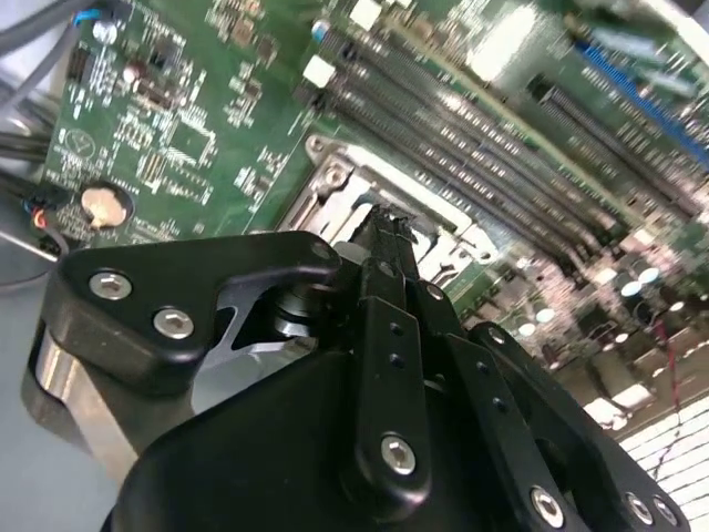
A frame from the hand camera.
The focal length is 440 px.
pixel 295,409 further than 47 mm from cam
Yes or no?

Yes.

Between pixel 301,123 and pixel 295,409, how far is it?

134 mm or so.

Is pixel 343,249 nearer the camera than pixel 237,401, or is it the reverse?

Pixel 237,401 is closer.

